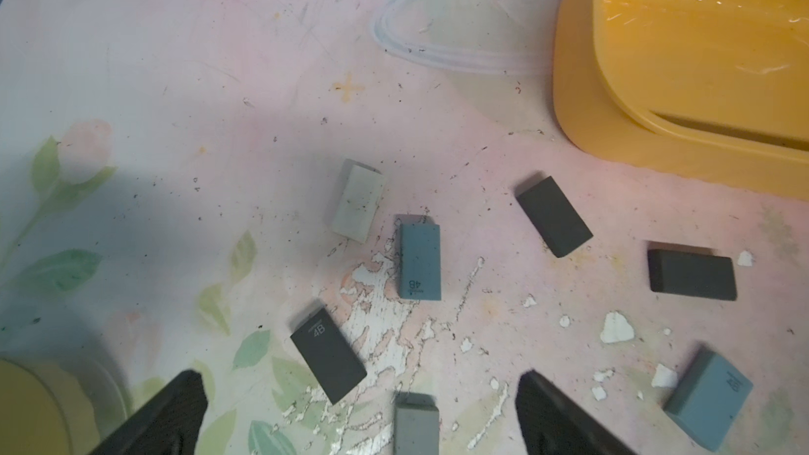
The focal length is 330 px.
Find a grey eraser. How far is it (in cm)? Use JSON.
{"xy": [416, 424], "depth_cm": 18.5}
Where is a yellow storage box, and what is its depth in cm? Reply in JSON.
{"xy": [717, 22], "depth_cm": 25.2}
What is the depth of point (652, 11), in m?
0.253
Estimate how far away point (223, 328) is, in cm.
20.5
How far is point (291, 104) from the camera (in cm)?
24.2
